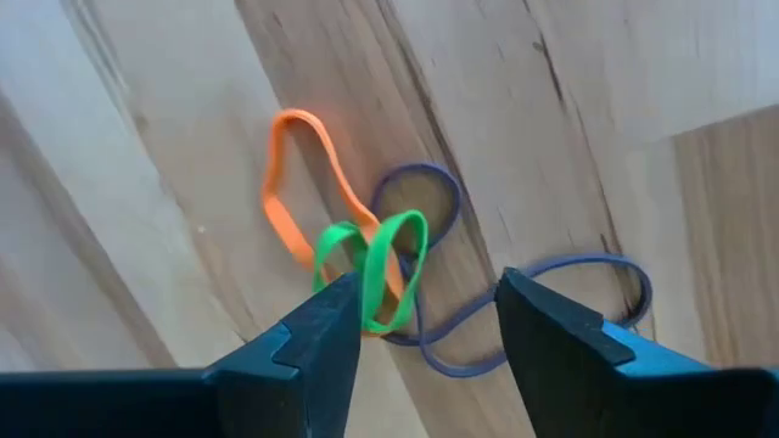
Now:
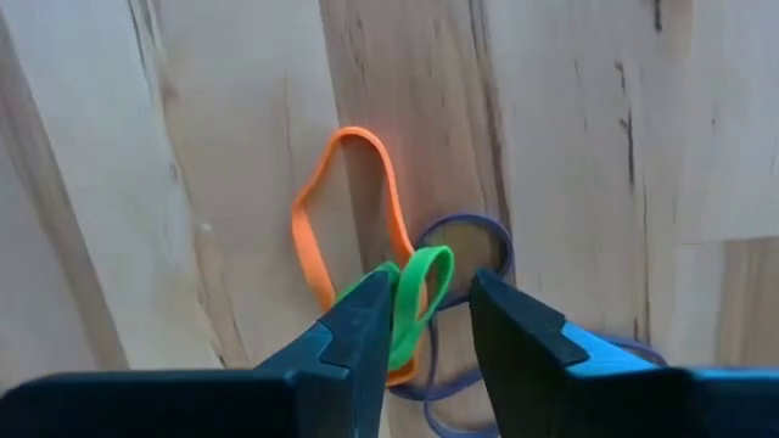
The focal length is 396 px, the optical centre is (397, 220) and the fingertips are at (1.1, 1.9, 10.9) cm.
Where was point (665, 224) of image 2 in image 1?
[605, 132]
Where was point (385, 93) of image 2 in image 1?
[312, 72]
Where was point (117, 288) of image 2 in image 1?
[146, 296]
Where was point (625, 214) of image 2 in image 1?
[562, 132]
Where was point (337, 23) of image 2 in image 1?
[258, 24]
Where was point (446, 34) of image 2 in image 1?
[352, 7]
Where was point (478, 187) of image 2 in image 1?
[418, 139]
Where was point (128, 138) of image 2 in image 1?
[120, 168]
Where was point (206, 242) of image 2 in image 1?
[204, 241]
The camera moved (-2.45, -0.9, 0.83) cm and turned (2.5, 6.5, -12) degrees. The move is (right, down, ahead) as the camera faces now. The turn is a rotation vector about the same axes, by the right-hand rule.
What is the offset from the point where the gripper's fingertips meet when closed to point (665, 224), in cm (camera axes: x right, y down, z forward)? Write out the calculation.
In image 1: (605, 132)
Lens distortion: small
Corrected for the turn = (605, 132) rotated by (-2.5, -6.5, 12) degrees = (561, 192)
Disparity in x = 561 − 665 = -104 px
Pixels from centre = 561 − 397 = 164 px
Depth = (focal length × move right − pixels from centre × move ahead) ÷ disparity = (396 × (-2.45) − 164 × 0.83) ÷ (-104) = (-970.2 − 136.12) ÷ (-104) = -1106.32 ÷ (-104) = 10.6 cm
Right of the camera = (x − centre x) × depth ÷ focal length = (665 − 397) × 10.6 ÷ 396 = 7.2 cm
Down from the camera = (y − centre y) × depth ÷ focal length = (224 − 220) × 10.6 ÷ 396 = 0.1 cm
From the fingertips = (right, down, depth) − fingertips = (7.2, 0.1, 10.6) − (1.1, 1.9, 10.9) = (6.1, -1.8, -0.3) cm
Between the fingers? no
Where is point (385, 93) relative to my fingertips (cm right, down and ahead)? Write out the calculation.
In image 1: (312, 72)
Lens distortion: small
Corrected for the turn = (312, 72) rotated by (-2.5, -6.5, 12) degrees = (297, 68)
Disparity in x = 297 − 385 = -88 px
Pixels from centre = 297 − 397 = -100 px
Depth = (focal length × move right − pixels from centre × move ahead) ÷ disparity = (396 × (-2.45) − (-100) × 0.83) ÷ (-88) = (-970.2 − (-83)) ÷ (-88) = -887.2 ÷ (-88) = 10.1 cm
Right of the camera = (x − centre x) × depth ÷ focal length = (385 − 397) × 10.1 ÷ 396 = -0.3 cm
Down from the camera = (y − centre y) × depth ÷ focal length = (93 − 220) × 10.1 ÷ 396 = -3.2 cm
From the fingertips = (right, down, depth) − fingertips = (-0.3, -3.2, 10.1) − (1.1, 1.9, 10.9) = (-1.4, -5.1, -0.8) cm
Between the fingers? no
